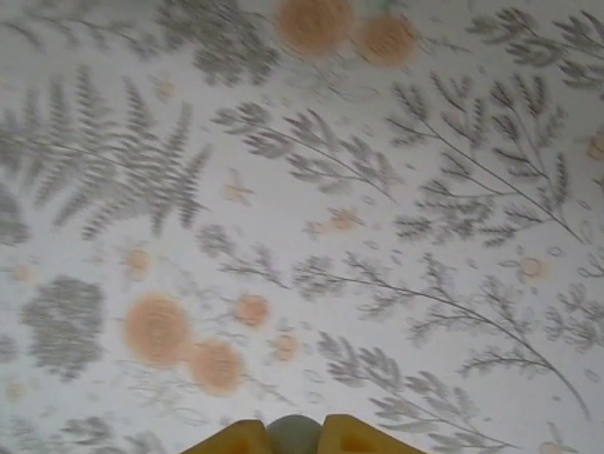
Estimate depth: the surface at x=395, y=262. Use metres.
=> 0.281 m
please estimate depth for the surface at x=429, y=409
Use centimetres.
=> 27.3 cm
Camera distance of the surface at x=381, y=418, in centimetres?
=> 27.7 cm
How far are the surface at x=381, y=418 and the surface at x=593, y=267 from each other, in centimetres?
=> 12.9 cm
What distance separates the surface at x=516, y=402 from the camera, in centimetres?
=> 26.5 cm
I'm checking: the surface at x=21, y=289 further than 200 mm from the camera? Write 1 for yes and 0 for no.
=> 1
